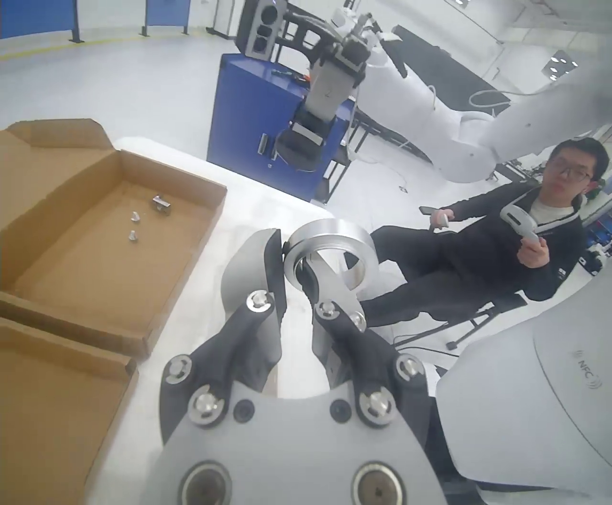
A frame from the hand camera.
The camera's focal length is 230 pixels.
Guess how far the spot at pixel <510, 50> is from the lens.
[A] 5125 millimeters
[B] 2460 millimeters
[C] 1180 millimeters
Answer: [A]
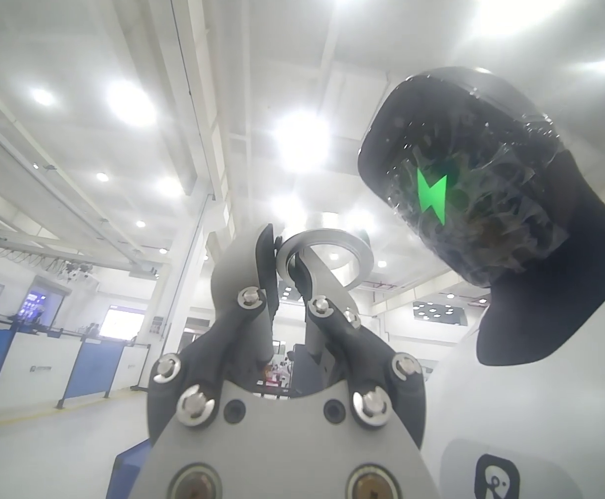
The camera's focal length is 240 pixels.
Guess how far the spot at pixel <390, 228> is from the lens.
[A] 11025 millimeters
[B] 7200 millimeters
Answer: [B]
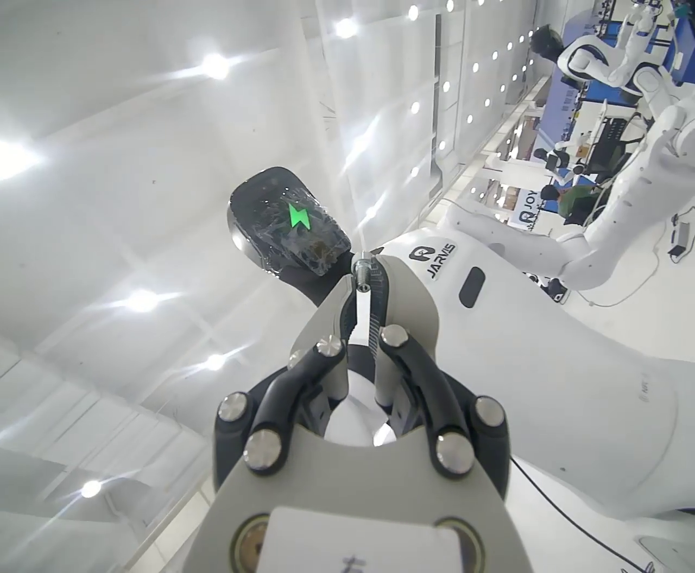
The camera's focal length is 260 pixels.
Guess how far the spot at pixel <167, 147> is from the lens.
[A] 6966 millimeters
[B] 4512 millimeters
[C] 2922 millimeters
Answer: [C]
